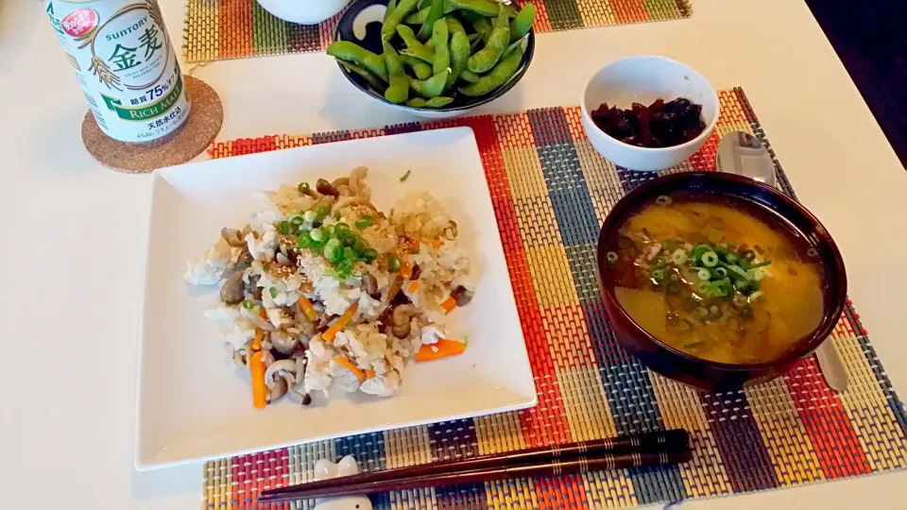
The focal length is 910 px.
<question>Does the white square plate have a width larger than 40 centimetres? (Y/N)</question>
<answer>N</answer>
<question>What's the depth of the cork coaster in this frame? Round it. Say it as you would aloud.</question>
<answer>fifty-eight centimetres</answer>
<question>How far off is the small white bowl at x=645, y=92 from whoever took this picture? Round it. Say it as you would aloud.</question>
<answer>fifty-eight centimetres</answer>
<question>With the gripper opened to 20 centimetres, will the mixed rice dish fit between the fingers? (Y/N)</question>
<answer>Y</answer>
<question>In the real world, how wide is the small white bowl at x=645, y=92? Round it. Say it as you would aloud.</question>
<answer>nine centimetres</answer>
